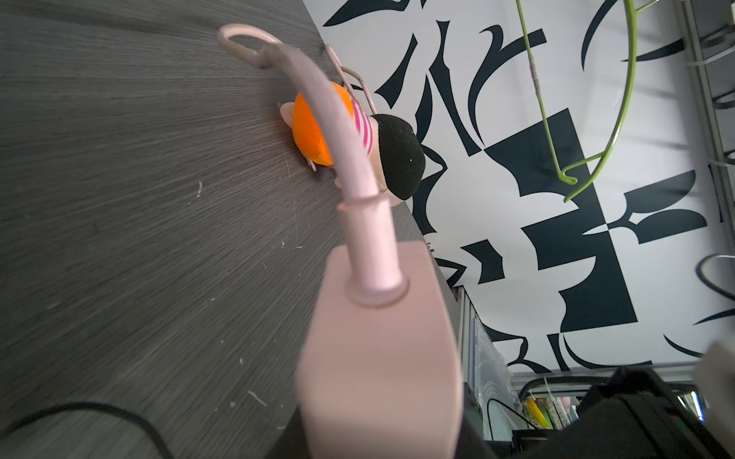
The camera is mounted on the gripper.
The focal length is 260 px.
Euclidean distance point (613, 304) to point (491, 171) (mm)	341
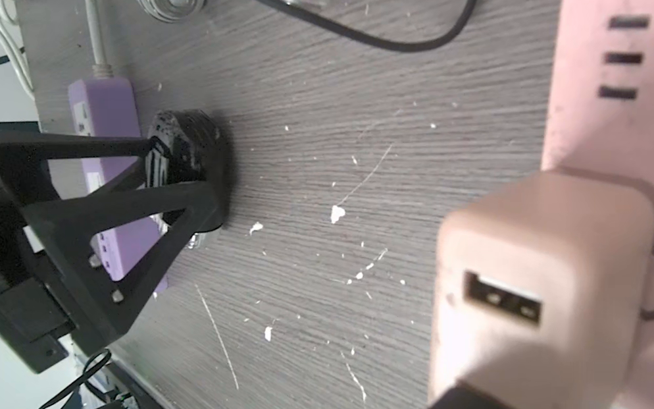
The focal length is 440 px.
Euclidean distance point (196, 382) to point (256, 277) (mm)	167
